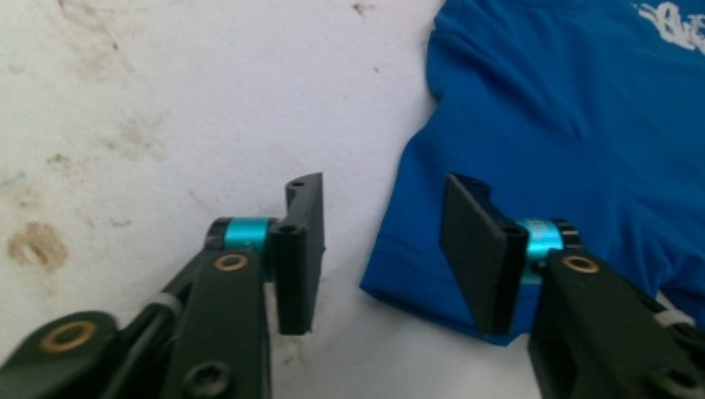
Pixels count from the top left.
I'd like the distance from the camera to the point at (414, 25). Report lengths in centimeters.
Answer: Approx. 19.3 cm.
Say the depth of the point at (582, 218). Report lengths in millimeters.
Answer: Approx. 157 mm.
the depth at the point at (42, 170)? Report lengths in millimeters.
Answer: Approx. 111 mm.
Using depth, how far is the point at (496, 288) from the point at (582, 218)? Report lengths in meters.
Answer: Approx. 0.107 m.
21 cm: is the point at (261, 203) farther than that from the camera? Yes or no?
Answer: No.
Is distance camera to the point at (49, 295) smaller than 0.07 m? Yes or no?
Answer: No.
